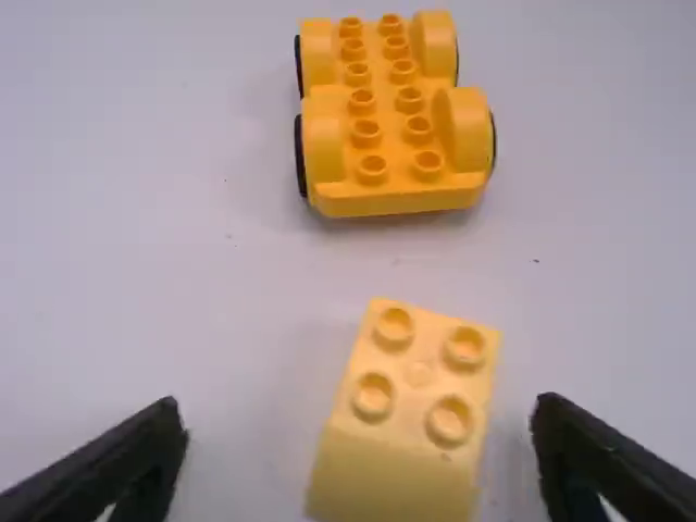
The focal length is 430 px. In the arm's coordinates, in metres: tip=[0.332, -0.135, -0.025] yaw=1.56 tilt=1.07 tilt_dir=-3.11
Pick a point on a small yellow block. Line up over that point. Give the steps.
Small yellow block: pixel (410, 419)
Where the gripper would land: (359, 419)
Offset right in the picture ≈ 0.010 m
Offset up in the picture ≈ -0.005 m
Picture right, in the arm's axes = (cos(yaw), sin(yaw)) = (cos(1.56), sin(1.56)) = (0.011, 1.000)
Picture up, in the arm's axes = (-sin(yaw), cos(yaw)) = (-1.000, 0.011)
Move = offset right * picture right + offset up * picture up = 0.010 * (0.011, 1.000) + (-0.005) * (-1.000, 0.011) = (0.005, 0.010) m
Target = tip + move = (0.332, -0.135) + (0.005, 0.010) = (0.337, -0.125) m
Distance to move = sqrt(0.005^2 + 0.010^2) = 0.011 m
Already lined up (within 0.02 m)? 0.011 < 0.02, so yes
